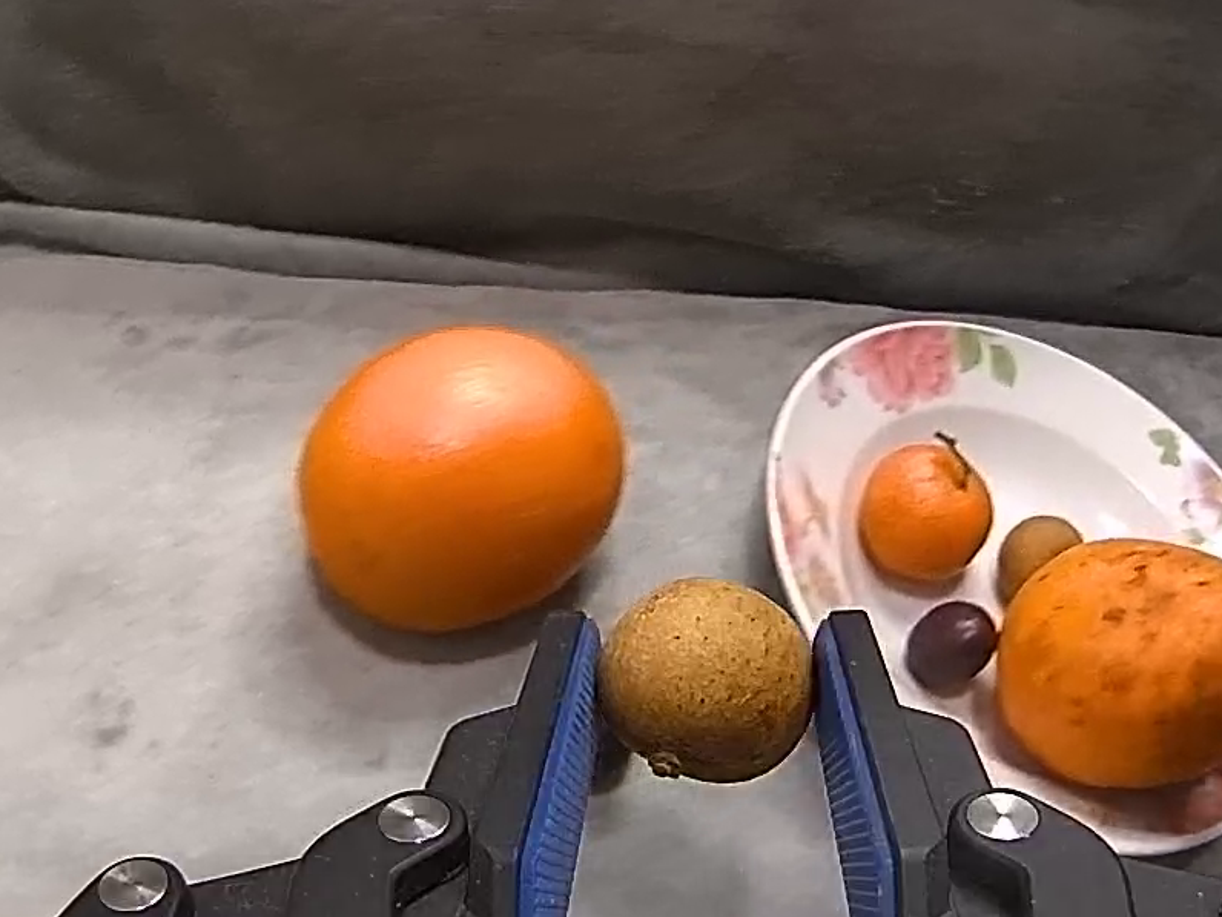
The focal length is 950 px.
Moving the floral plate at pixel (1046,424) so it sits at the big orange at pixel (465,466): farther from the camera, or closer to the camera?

closer

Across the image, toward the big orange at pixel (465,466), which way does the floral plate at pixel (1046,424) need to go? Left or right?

left

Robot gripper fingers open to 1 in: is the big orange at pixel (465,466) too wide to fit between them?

Yes

